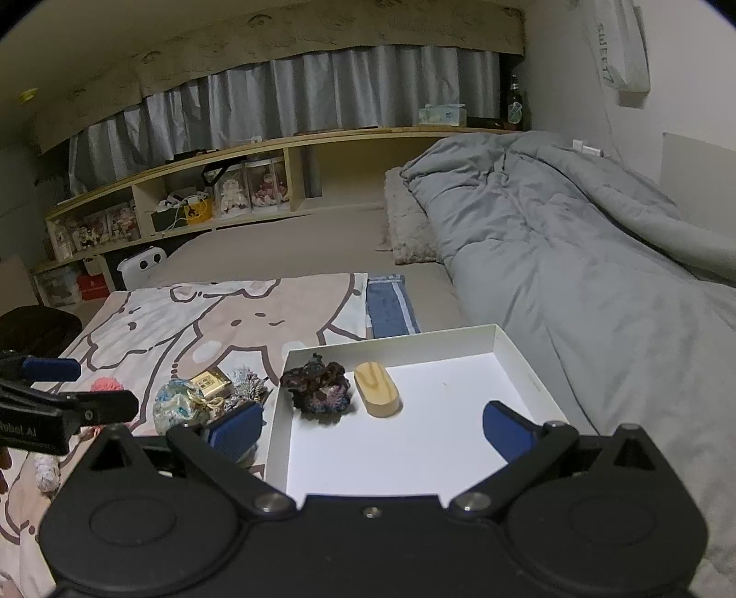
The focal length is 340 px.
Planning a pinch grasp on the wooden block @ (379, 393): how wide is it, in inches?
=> I'd put it at 1.8 inches.
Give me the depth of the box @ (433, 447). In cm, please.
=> About 37.5 centimeters from the camera.
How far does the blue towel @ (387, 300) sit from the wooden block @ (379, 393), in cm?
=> Around 27.2 centimeters, point to point.
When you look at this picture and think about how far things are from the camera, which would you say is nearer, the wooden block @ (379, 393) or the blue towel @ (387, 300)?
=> The wooden block is closer to the camera.
